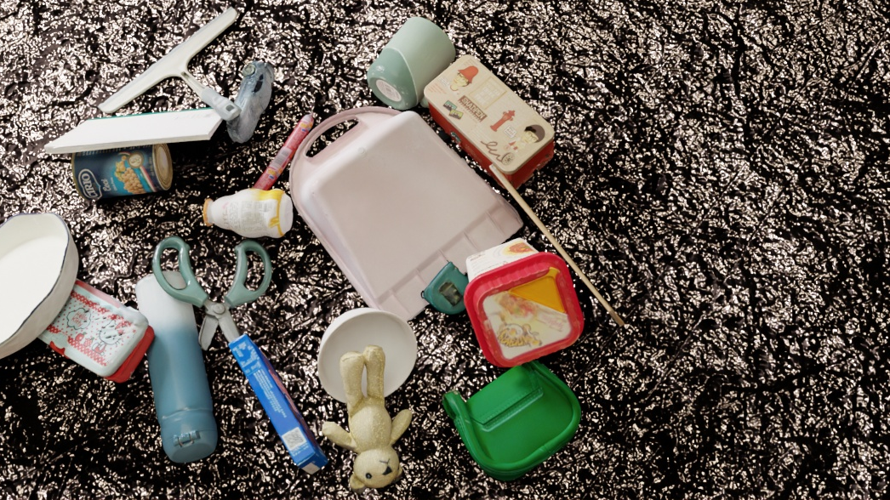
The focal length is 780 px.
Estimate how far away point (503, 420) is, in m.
0.825
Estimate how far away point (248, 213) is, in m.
0.966
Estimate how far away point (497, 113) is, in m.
0.973
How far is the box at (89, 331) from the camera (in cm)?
92.6
